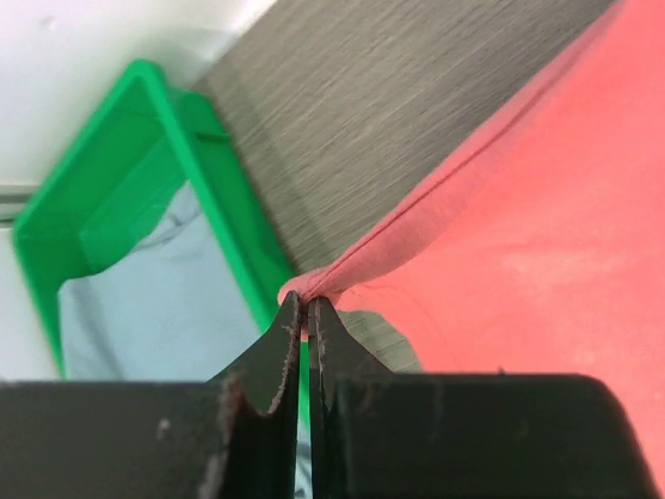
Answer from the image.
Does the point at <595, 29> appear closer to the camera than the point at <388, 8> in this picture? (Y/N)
Y

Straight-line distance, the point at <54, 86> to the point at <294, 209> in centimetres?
19.2 cm

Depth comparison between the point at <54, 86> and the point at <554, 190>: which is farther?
The point at <54, 86>

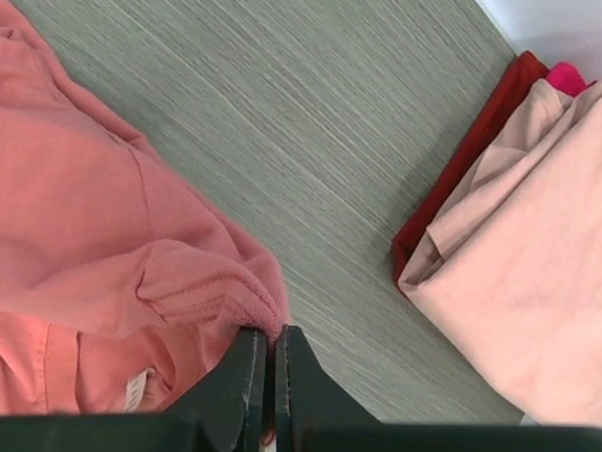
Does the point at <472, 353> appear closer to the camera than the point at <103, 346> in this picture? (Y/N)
N

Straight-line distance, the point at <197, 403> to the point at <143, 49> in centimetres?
29.2 cm

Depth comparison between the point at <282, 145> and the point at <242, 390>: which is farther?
The point at <282, 145>

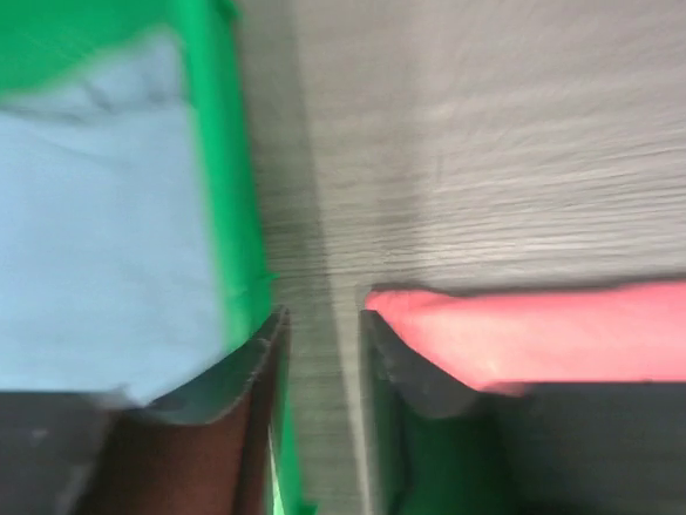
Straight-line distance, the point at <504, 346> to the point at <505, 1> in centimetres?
16.0 cm

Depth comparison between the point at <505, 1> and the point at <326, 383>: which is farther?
The point at <326, 383>

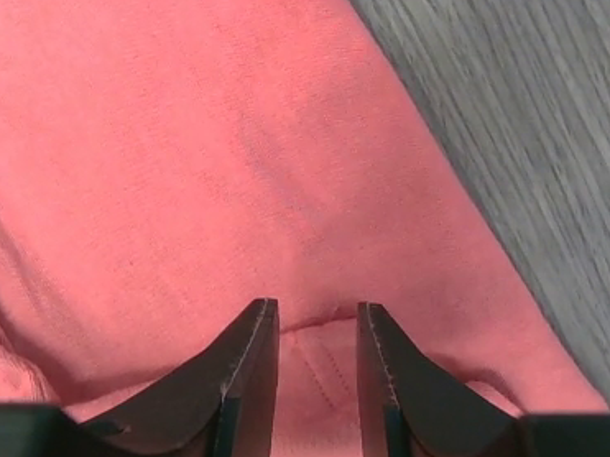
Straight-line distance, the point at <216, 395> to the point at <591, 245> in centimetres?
12.5 cm

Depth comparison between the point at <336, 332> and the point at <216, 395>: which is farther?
The point at <336, 332>

